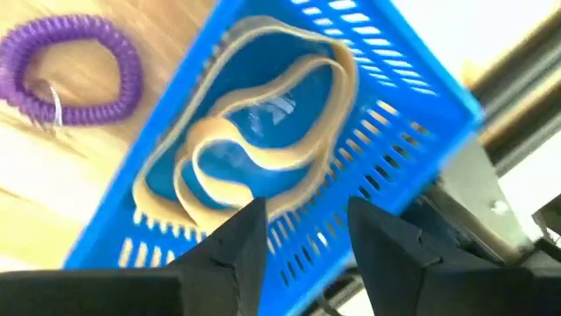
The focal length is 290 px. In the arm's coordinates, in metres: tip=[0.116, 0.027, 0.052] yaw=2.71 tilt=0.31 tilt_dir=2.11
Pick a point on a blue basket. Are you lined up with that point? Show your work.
Blue basket: at (415, 115)
Spot straight below the gripper: (277, 135)
Offset right in the picture ~ 0.066 m
Offset up in the picture ~ 0.017 m
Picture right, in the arm's axes = (cos(yaw), sin(yaw)) = (cos(2.71), sin(2.71)) = (-0.908, 0.418)
Picture up, in the arm's axes = (-sin(yaw), cos(yaw)) = (-0.418, -0.908)
Move = offset right * picture right + offset up * picture up = 0.066 * (-0.908, 0.418) + 0.017 * (-0.418, -0.908) = (-0.067, 0.012) m
Goal = tip + move = (0.116, 0.027) + (-0.067, 0.012) = (0.049, 0.039) m
Distance to move = sqrt((-0.067)**2 + 0.012**2) = 0.068 m
Lined up (within 0.02 m)? 0.068 >= 0.02, so no
